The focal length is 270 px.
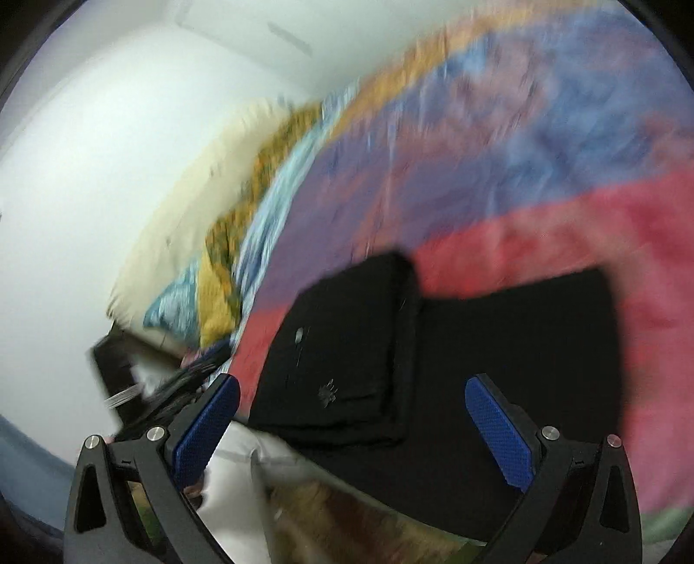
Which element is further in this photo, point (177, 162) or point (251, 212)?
point (177, 162)

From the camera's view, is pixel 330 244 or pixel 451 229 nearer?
pixel 451 229

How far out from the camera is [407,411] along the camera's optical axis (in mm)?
193

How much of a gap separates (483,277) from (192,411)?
0.751 ft

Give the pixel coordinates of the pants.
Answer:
(347,347)

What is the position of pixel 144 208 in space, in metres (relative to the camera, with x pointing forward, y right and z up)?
(1.010, -1.054, 0.461)

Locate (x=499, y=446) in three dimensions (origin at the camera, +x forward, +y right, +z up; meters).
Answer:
(0.072, 0.052, -0.051)

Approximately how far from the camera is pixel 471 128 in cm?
30.6

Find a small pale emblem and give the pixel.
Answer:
(328, 392)

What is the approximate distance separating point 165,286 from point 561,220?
1234 millimetres

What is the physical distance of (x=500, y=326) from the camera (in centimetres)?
16.8

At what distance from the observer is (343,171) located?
2.011 ft

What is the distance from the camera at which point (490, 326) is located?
0.175 metres

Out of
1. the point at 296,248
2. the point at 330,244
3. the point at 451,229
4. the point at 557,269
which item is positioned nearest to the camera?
the point at 557,269

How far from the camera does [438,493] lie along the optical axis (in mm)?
138

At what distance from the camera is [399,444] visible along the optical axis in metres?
0.183

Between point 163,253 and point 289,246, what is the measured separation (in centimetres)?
72.6

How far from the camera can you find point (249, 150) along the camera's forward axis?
4.108 ft

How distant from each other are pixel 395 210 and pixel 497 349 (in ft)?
0.884
